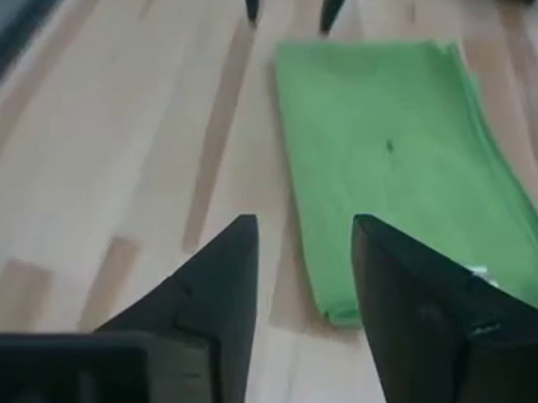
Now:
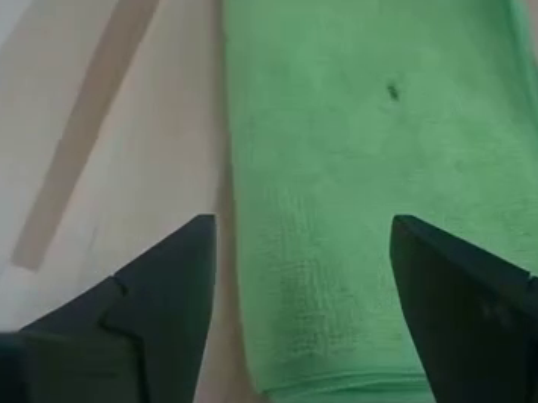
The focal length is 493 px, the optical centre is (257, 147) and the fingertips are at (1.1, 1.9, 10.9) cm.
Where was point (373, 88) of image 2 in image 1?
[377, 145]
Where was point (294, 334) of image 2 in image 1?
[343, 283]
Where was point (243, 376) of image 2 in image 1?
[313, 306]
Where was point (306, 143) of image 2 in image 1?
[337, 179]
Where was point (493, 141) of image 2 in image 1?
[456, 173]
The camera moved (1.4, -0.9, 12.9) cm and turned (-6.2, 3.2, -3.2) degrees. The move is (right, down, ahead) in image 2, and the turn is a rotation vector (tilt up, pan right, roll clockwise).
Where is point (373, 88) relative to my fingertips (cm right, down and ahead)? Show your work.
In image 1: (377, 145)
Lens distortion: small
Without the rotation = (377, 145) rotated by (6.2, -3.2, 3.2) degrees = (350, 98)
Shift in x = 350 - 373 = -23 px
Pixels from centre = 350 - 257 = 93 px
Depth = (focal length * move right - pixels from centre * move ahead) / shift = (493 * 1.4 - 93 * 12.9) / (-23) = (690.2 - 1199.7) / (-23) = -509.5 / (-23) = 22.2 cm
Right of the camera = (x - centre x) * depth / focal length = (373 - 257) * 22.2 / 493 = 5.2 cm
Down from the camera = (y - centre y) * depth / focal length = (88 - 147) * 22.2 / 493 = -2.7 cm
From the fingertips = (right, down, depth) - fingertips = (5.2, -2.7, 22.2) - (1.1, 1.9, 10.9) = (4.1, -4.6, 11.3) cm
Would closing now pinch that exact spot? no
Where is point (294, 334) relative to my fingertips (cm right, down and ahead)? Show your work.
In image 1: (343, 283)
Lens distortion: small
Without the rotation = (343, 283) rotated by (6.2, -3.2, 3.2) degrees = (307, 230)
Shift in y = 230 - 334 = -104 px
Pixels from centre = 230 - 147 = 83 px
Depth = (focal length * move down - pixels from centre * move ahead) / shift = (493 * (-0.9) - 83 * 12.9) / (-104) = (-443.7 - 1070.7) / (-104) = -1514.4 / (-104) = 14.6 cm
Right of the camera = (x - centre x) * depth / focal length = (294 - 257) * 14.6 / 493 = 1.1 cm
Down from the camera = (y - centre y) * depth / focal length = (334 - 147) * 14.6 / 493 = 5.5 cm
From the fingertips = (right, down, depth) - fingertips = (1.1, 5.5, 14.6) - (1.1, 1.9, 10.9) = (0.0, 3.6, 3.7) cm
Would closing now pinch that exact spot? no
